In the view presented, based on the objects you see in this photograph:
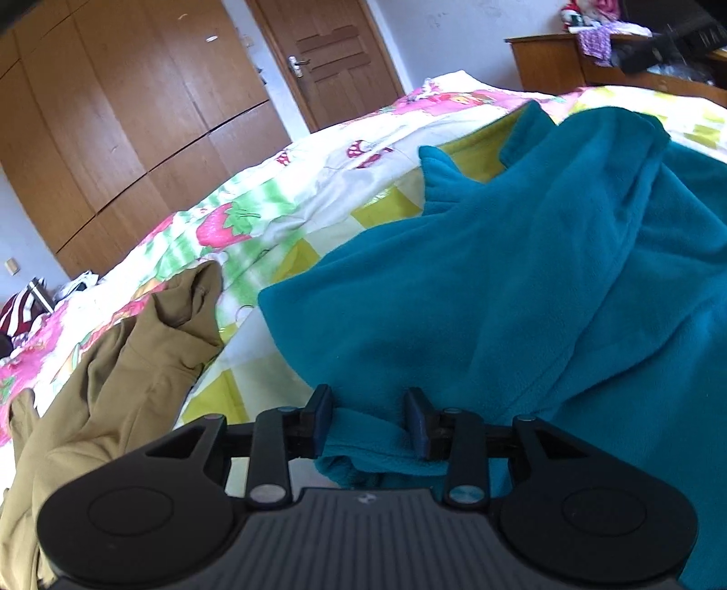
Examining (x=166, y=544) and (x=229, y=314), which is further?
(x=229, y=314)

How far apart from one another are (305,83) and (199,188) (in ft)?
3.886

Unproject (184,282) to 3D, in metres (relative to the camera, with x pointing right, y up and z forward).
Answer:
(-0.197, 0.037, 0.328)

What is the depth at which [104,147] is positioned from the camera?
1310 mm

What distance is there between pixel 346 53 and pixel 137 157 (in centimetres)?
175.5

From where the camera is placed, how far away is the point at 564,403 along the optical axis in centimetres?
13.1

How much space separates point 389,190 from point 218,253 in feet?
0.698

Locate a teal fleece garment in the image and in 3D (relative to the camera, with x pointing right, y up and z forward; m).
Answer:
[523,291], at (0.075, 0.012, 0.150)

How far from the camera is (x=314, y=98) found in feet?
7.130

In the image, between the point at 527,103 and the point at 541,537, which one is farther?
the point at 527,103

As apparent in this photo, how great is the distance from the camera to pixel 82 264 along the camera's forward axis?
1.546 metres

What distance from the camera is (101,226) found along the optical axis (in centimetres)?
151.3

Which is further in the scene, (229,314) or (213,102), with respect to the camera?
(213,102)

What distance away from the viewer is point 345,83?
2.200 metres

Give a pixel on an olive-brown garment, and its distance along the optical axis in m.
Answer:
[122, 385], 0.243 m

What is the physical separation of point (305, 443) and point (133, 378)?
248 mm

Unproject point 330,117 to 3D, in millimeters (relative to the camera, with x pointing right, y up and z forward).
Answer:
(-282, 1555, 2307)

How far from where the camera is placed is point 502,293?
15.9 centimetres

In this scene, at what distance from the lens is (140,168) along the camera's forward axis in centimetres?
148.1
